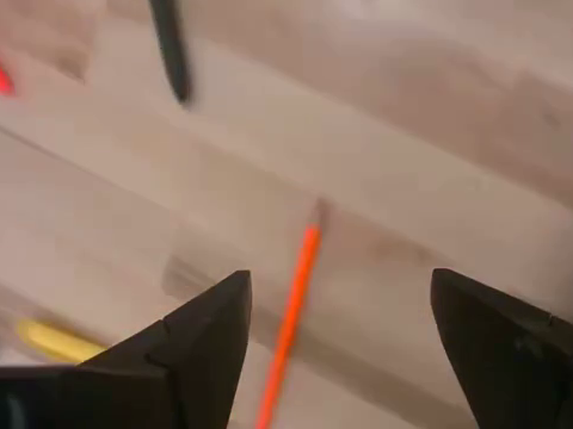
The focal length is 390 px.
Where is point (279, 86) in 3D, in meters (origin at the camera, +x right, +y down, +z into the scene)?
(-0.003, -0.060, 0.182)

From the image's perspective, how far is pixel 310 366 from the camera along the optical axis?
0.203m

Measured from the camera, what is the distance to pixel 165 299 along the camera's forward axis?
0.219m

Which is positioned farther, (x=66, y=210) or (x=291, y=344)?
(x=66, y=210)

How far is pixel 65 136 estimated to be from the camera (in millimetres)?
217

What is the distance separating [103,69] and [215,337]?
0.592 ft

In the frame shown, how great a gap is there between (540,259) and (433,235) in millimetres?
47

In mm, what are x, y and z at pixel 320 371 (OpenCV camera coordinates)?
(18, 83, 202)

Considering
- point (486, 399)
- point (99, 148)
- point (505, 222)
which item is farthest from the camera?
point (99, 148)

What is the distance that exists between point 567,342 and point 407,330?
13.1 centimetres

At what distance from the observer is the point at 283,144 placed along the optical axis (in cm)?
18.6

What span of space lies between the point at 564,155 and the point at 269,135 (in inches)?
5.08

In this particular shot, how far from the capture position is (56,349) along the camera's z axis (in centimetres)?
23.4

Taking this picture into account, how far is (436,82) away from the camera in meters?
0.164

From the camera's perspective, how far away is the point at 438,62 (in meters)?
0.163

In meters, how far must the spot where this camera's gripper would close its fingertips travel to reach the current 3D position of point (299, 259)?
0.086

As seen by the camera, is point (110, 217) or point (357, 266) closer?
point (357, 266)

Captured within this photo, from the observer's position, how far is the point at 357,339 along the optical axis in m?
0.194

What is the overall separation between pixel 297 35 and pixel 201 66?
49 millimetres

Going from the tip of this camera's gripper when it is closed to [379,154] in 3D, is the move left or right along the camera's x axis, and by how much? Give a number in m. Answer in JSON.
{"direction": "right", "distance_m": 0.027}

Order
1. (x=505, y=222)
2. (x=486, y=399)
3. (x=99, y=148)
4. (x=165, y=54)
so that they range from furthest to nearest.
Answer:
(x=99, y=148) → (x=165, y=54) → (x=505, y=222) → (x=486, y=399)

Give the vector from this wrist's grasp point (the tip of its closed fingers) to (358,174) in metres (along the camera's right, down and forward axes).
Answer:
(0.018, -0.038, 0.071)

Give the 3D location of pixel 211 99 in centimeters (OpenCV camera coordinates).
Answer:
(-3.6, -5.6, 19.1)

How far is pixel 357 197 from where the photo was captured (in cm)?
18.2

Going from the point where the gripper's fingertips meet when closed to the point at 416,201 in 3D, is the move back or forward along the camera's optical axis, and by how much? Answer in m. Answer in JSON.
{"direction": "forward", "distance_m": 0.067}

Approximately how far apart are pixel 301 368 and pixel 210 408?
139 mm
